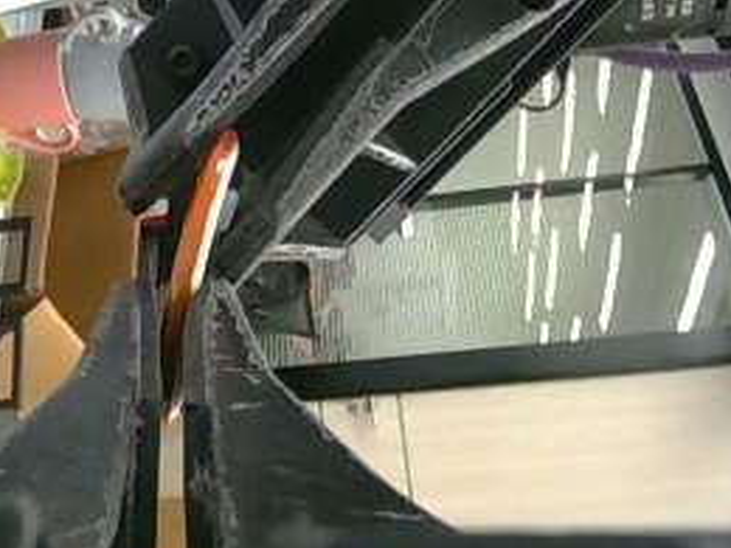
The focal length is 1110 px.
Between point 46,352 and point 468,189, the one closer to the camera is point 46,352.
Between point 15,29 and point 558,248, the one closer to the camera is point 15,29.
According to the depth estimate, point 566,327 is 13.5 ft from the camera.
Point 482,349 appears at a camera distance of 13.3 ft.
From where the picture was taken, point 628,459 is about 12.5 ft away.
